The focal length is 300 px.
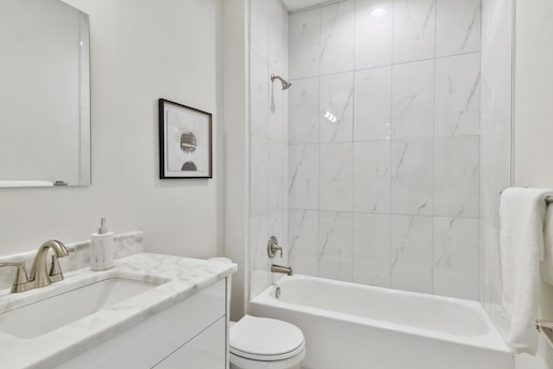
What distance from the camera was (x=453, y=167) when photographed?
228 centimetres

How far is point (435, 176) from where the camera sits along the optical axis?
92.0 inches

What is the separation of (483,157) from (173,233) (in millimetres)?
2090

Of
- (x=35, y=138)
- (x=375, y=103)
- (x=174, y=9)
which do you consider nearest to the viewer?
(x=35, y=138)

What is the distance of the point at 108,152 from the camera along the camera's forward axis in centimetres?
129

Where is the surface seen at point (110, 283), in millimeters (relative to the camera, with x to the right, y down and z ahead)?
(-617, 369, 1132)

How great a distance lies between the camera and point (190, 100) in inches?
70.4

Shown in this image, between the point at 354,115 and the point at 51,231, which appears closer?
the point at 51,231

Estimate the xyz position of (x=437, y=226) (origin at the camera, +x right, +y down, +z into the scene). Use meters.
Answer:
(1.24, 0.32, 2.34)

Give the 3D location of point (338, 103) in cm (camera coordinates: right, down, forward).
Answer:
(54, -71, 264)

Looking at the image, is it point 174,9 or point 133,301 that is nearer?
point 133,301

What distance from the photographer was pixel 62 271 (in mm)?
1093

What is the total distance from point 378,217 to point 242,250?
1.18 metres

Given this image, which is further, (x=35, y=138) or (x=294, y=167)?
(x=294, y=167)

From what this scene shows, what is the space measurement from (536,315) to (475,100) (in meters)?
1.71

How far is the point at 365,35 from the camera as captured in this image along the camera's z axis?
8.23 feet

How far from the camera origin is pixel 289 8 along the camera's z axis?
2721mm

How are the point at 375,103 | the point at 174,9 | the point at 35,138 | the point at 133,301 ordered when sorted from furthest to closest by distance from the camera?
the point at 375,103 → the point at 174,9 → the point at 35,138 → the point at 133,301

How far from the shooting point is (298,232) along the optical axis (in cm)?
281

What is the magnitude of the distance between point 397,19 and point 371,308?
2.30m

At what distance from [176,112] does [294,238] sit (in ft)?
5.41

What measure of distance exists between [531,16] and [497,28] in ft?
1.66

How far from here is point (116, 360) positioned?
723 millimetres
